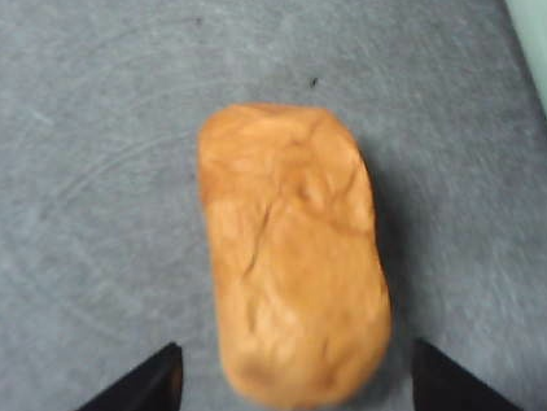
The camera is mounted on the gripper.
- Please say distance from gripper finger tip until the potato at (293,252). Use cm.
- roughly 3.5 centimeters
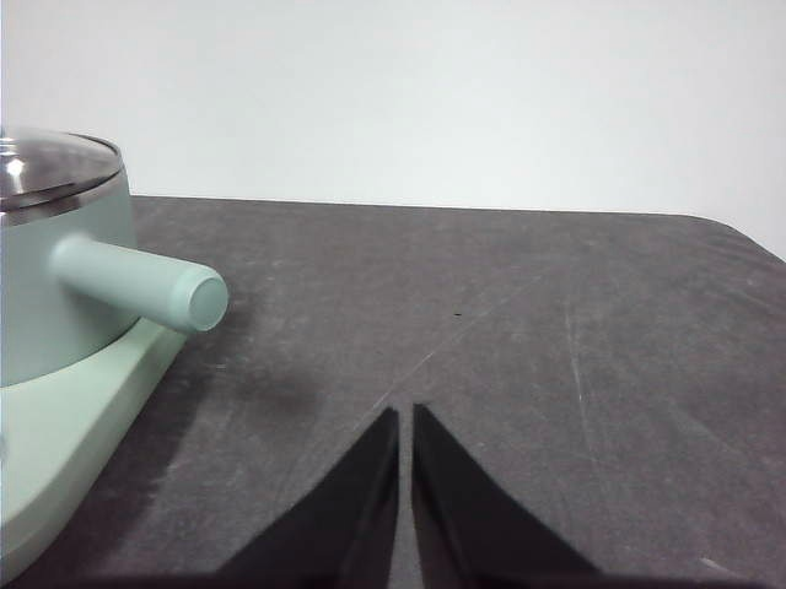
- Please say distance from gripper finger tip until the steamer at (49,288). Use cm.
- roughly 22.3 centimeters
